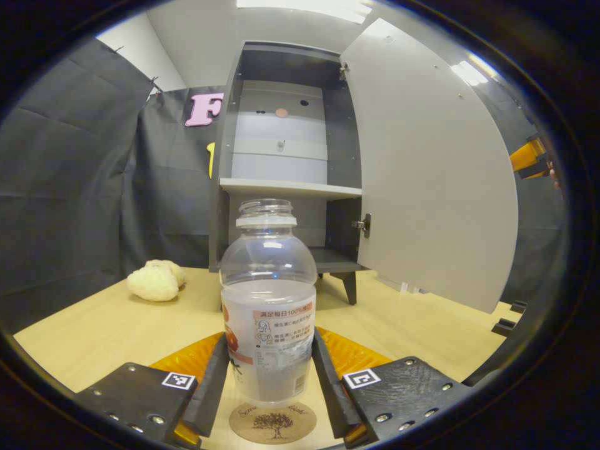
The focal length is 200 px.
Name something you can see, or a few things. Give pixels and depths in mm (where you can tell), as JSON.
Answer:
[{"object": "cabinet", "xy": [283, 149], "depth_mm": 736}, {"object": "bottle", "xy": [269, 312], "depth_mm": 96}, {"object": "round coaster", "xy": [273, 423]}]

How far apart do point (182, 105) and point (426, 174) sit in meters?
1.55

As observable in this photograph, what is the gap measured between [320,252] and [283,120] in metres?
0.61

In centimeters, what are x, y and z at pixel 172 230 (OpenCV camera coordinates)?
(-66.8, 3.5, 90.3)

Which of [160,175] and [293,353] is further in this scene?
[160,175]

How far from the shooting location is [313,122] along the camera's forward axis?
765 millimetres

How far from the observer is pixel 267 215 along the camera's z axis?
115 mm

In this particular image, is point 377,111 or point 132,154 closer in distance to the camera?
point 377,111

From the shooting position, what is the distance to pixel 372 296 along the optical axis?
23.63 inches

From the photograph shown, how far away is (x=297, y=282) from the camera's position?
110mm

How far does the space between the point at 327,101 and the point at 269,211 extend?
0.88 m

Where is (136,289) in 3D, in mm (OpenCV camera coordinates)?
(-429, 202, 377)

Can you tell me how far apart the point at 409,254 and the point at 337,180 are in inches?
17.06

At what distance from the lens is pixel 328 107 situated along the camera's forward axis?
2.380 feet

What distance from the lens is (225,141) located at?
45.9 centimetres

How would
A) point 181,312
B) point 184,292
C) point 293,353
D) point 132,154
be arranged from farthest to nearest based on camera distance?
point 132,154
point 184,292
point 181,312
point 293,353

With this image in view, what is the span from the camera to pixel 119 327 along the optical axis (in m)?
0.24

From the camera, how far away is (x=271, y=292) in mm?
102
